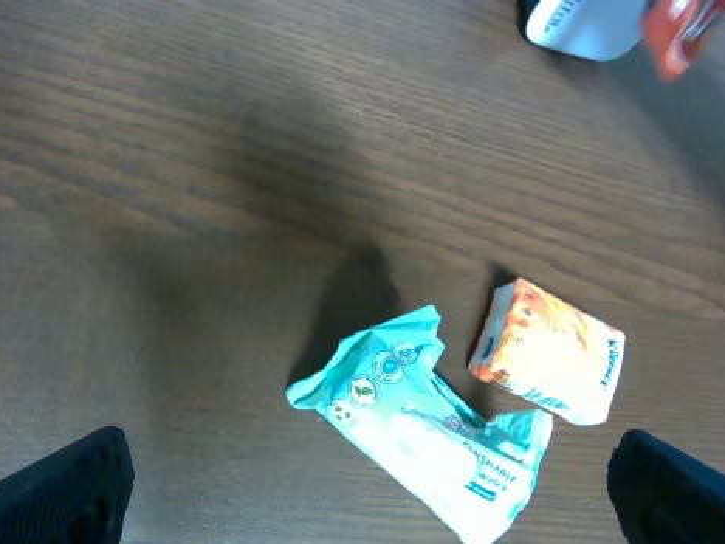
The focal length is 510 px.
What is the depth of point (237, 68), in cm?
27.9
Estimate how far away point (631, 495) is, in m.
0.089
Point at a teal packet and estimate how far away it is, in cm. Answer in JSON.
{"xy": [462, 457], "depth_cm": 21.1}
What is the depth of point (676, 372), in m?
0.317
